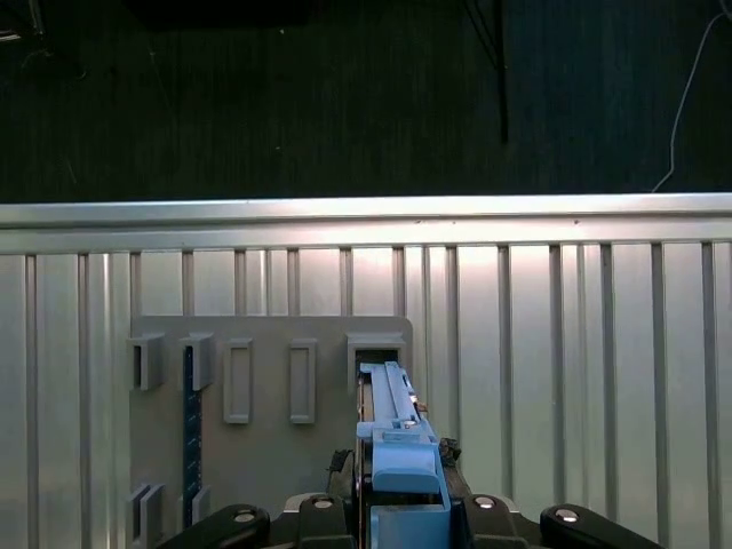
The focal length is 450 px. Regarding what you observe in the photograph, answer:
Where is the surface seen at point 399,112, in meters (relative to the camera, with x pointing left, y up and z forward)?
(-0.087, 0.432, 1.167)

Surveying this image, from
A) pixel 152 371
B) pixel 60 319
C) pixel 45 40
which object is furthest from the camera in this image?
pixel 45 40

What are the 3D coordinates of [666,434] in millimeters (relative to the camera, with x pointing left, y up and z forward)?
(-228, -117, 341)

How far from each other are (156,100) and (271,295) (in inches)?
41.75

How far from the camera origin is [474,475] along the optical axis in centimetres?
33.9

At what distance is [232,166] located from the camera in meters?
1.16

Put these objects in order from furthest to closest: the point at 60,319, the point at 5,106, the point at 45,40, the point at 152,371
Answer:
the point at 5,106, the point at 45,40, the point at 60,319, the point at 152,371

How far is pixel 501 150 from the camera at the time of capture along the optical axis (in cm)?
117.0

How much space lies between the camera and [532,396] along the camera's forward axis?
34.0 cm

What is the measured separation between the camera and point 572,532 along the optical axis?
9.8 cm

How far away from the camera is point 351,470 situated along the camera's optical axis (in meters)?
0.14

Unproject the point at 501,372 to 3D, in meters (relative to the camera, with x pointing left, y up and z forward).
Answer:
(-0.102, -0.070, 0.340)

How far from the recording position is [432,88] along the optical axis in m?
1.17

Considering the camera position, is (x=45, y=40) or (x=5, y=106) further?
(x=5, y=106)

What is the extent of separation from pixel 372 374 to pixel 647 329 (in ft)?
0.79

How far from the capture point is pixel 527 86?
3.856 feet

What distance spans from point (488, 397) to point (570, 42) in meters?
1.19

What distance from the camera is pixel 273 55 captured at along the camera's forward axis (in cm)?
116.5

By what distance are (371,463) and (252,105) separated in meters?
1.19

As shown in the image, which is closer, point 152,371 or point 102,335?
point 152,371

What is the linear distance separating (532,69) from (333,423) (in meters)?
1.17

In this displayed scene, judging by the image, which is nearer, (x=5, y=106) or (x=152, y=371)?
(x=152, y=371)

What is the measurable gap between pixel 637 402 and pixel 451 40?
1097 millimetres
